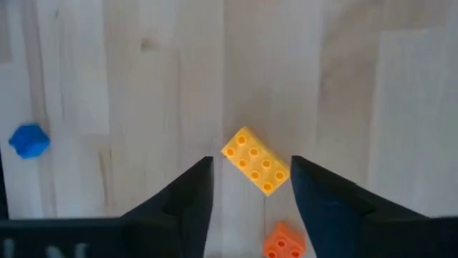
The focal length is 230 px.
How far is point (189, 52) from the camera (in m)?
0.24
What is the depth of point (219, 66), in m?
0.24
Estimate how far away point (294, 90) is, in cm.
22.5
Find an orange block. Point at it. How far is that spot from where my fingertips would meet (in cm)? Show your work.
Where the fingertips would meet: pixel (251, 168), depth ~ 10.9 cm
Orange block: pixel (283, 242), depth ~ 23.6 cm
Forward = object depth - fingertip depth = 23.6 - 10.9 = 12.7 cm
Right of the fingertips ~ 4.5 cm
Down from the fingertips ~ 9.8 cm
Straight-line distance = sqrt(forward**2 + right**2 + down**2) = sqrt(12.7**2 + 4.5**2 + 9.8**2) = 16.7 cm
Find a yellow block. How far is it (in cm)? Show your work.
Position in the image: (255, 160)
Opposite edges: (231, 137), (281, 184)
Apparent span = sqrt((281 - 231)**2 + (184 - 137)**2) = 69 px
Real span ~ 6.5 cm
Depth = focal length * real span / apparent span = 230 * 6.5 / 69 = 21.7 cm
